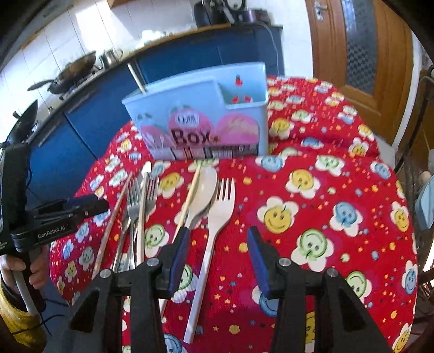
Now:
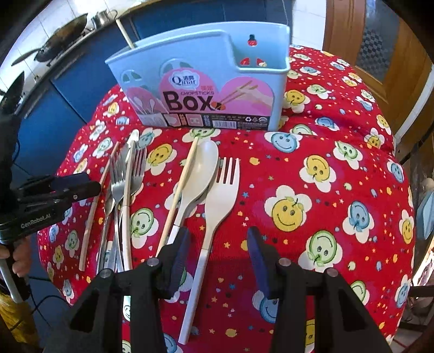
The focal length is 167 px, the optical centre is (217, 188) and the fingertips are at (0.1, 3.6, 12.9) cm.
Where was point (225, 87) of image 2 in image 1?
[218, 123]
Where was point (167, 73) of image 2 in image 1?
[173, 114]
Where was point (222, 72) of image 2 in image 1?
[215, 111]
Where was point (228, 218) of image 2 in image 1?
[227, 226]
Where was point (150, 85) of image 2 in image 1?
[160, 124]
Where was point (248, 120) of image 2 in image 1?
[241, 149]
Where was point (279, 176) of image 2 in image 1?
[268, 190]
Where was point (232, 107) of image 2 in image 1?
[226, 139]
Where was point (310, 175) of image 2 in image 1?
[295, 186]
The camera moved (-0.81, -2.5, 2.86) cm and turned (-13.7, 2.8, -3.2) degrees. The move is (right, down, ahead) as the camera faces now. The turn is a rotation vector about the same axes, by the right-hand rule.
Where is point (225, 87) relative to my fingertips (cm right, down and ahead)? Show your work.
Match in image 1: (218, 123)
Lens distortion: too large to triangulate
Depth: about 12.9 cm
Right of the camera: about 0.7 cm
Down from the camera: about -9.0 cm
From the fingertips = (right, down, depth) - fingertips = (0.7, -9.0, 12.9) - (0.1, 3.6, 12.9) = (0.6, -12.6, 0.0) cm
If I closed now, would that point be between the fingertips? no
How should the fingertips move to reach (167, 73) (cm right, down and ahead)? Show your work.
Match in image 1: (173, 114)
Lens distortion: too large to triangulate
Depth: about 12.2 cm
Right of the camera: about -4.6 cm
Down from the camera: about -10.6 cm
From the fingertips = (right, down, depth) - fingertips = (-4.6, -10.6, 12.2) - (0.1, 3.6, 12.9) = (-4.7, -14.2, -0.7) cm
If I closed now, would that point be between the fingertips? no
